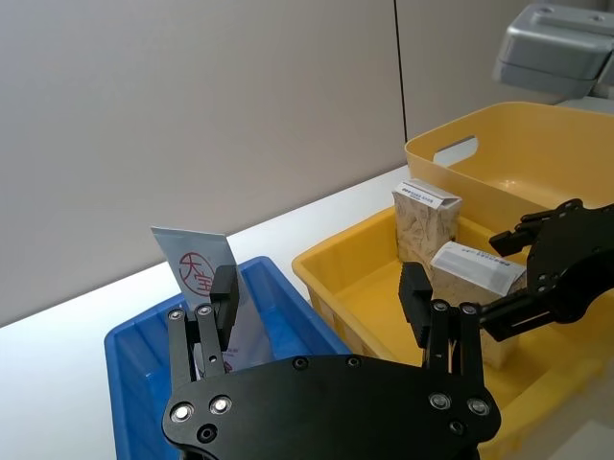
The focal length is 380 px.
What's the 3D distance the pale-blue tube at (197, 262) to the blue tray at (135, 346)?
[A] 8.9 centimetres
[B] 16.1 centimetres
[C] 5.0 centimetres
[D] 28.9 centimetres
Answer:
[B] 16.1 centimetres
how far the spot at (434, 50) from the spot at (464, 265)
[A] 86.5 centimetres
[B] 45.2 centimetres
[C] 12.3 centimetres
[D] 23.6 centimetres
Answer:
[B] 45.2 centimetres
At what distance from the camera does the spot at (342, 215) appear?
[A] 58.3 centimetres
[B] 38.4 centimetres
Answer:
[A] 58.3 centimetres
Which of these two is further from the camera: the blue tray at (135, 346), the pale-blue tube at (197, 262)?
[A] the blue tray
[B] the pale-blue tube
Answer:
[A] the blue tray
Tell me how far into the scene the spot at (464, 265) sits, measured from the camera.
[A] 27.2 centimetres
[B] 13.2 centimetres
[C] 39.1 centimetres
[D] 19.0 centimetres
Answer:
[A] 27.2 centimetres
